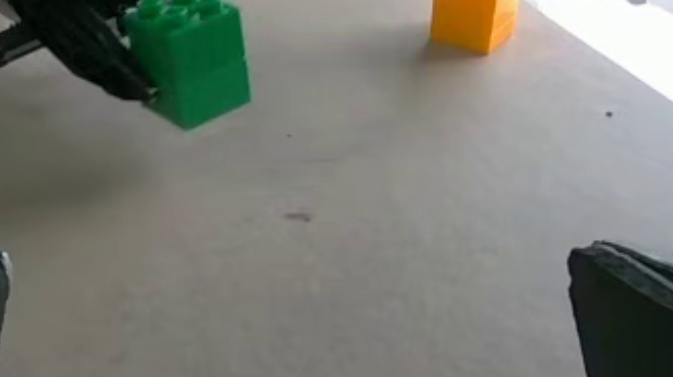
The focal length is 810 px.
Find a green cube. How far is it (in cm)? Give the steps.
Pixel: (188, 41)
Edge pixels: (148, 70), (242, 35)
Apparent size = √((242 − 148)² + (70 − 35)²) = 100 px
Actual size ≈ 3.7 cm
Depth = focal length × actual size / apparent size = 810 × 3.7 / 100 = 30.0 cm
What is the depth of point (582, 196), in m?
0.28
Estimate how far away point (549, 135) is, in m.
0.32
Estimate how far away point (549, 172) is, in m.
0.30
